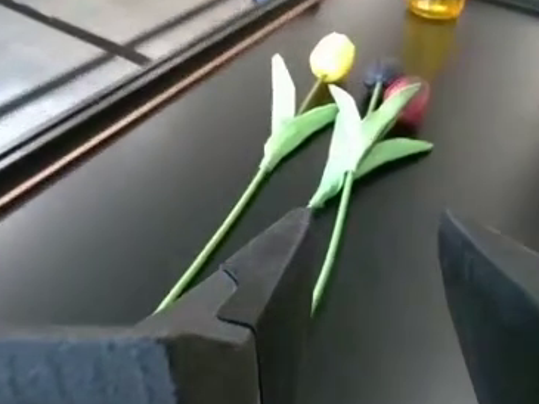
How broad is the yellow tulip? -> 3.5 cm.
